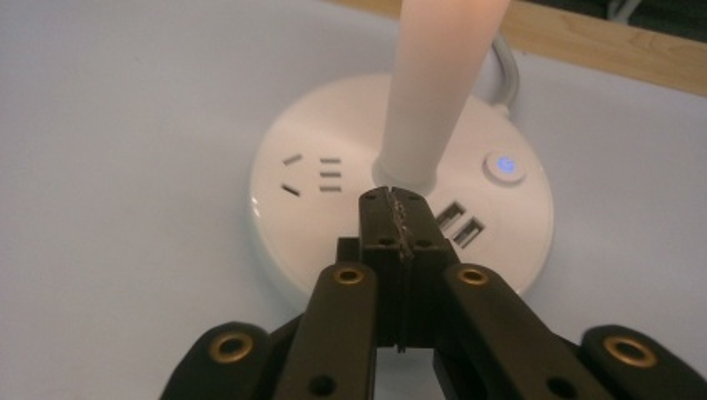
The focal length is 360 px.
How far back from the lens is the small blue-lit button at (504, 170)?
13.9 centimetres
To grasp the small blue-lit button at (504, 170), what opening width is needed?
1.5 centimetres
